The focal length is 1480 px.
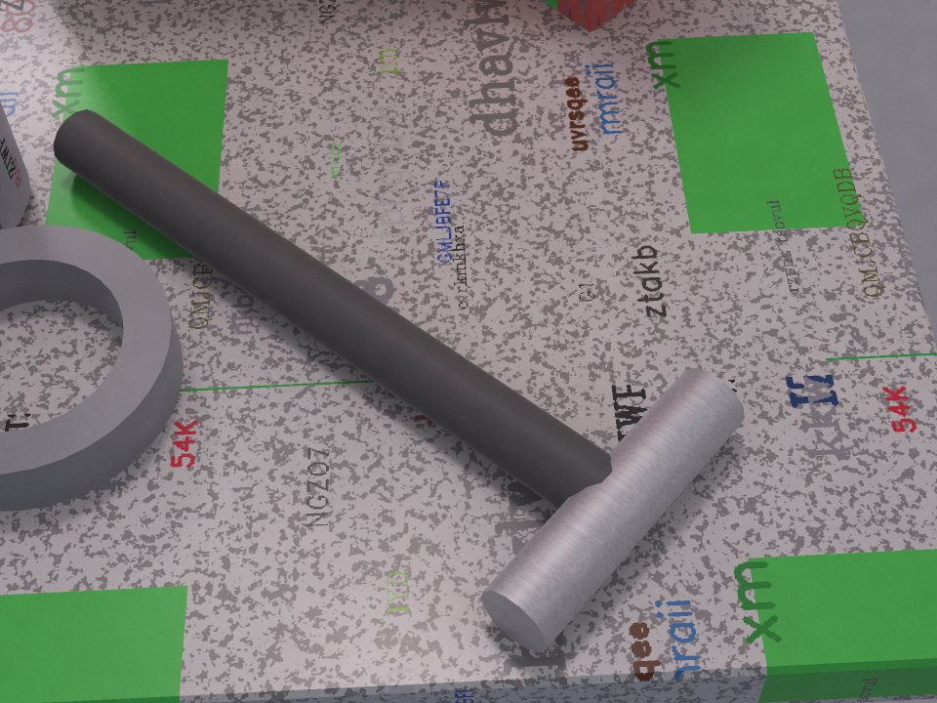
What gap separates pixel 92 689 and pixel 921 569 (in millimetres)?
272

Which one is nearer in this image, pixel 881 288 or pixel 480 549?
pixel 480 549

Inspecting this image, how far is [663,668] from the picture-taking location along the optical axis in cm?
47.0

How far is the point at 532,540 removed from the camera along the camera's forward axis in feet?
1.557

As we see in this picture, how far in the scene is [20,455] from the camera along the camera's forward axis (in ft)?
1.621

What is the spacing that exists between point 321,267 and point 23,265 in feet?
0.364

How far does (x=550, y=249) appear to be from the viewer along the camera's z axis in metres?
0.574

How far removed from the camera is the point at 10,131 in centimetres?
57.0

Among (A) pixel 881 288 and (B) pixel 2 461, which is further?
(A) pixel 881 288

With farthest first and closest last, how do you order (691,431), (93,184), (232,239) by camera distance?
1. (93,184)
2. (232,239)
3. (691,431)

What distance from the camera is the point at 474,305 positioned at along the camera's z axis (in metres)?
0.558

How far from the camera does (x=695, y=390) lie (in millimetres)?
501

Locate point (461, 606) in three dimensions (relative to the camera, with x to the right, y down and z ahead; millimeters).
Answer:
(-2, 84, 484)

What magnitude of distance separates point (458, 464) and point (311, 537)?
0.187ft

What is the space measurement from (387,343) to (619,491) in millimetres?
99

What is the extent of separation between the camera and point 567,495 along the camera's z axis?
19.12 inches

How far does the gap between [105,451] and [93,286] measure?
74 mm

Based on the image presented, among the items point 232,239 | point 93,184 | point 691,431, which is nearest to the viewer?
point 691,431

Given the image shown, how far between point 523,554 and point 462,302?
0.124m

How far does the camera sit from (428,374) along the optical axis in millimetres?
510

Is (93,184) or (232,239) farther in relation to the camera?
(93,184)

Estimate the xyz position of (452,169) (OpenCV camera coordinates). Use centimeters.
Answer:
(-0.7, -7.4, 60.0)

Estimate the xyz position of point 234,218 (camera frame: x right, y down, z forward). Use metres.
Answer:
(-0.087, -0.050, 0.553)
